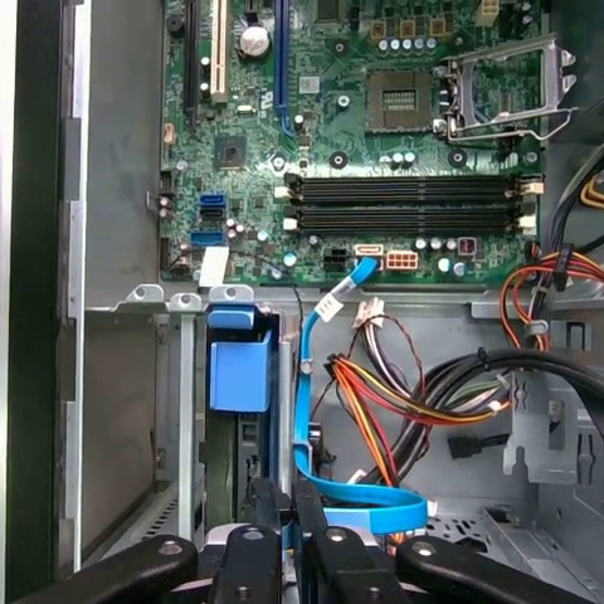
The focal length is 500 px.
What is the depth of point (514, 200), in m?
0.302
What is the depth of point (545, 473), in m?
0.263
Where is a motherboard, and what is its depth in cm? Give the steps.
Pixel: (318, 154)
Opposite edges: (162, 142), (540, 142)
Size in the image = 540 - 162 = 378 px
True size ~ 24.2 cm
Distance from the camera = focal length * true size / size in the image = 500 * 24.2 / 378 = 32.0 cm
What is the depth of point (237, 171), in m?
0.332
